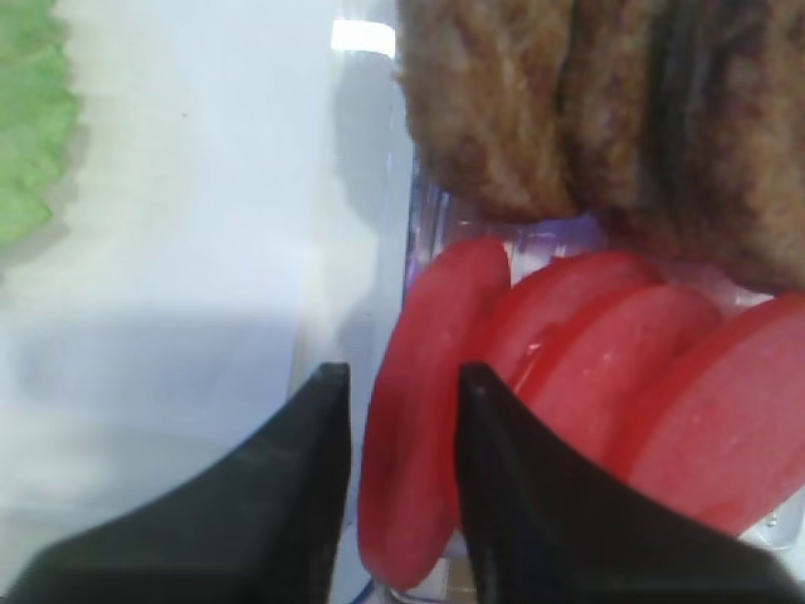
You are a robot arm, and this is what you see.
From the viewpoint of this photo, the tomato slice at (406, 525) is 12.2cm away.
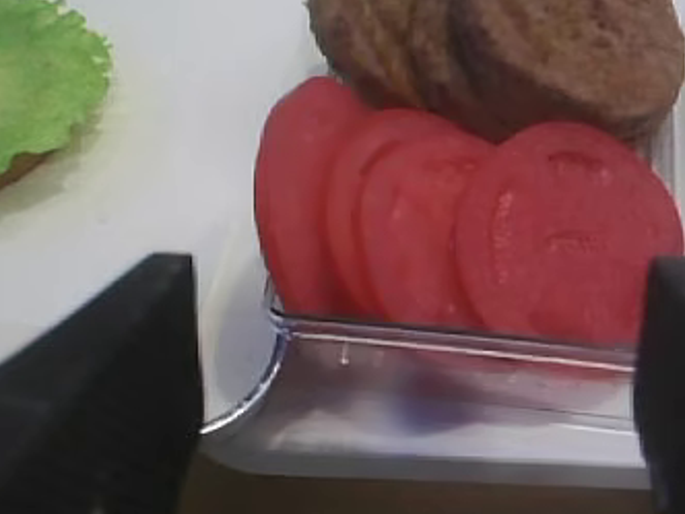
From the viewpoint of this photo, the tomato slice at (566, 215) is 32.3cm away.
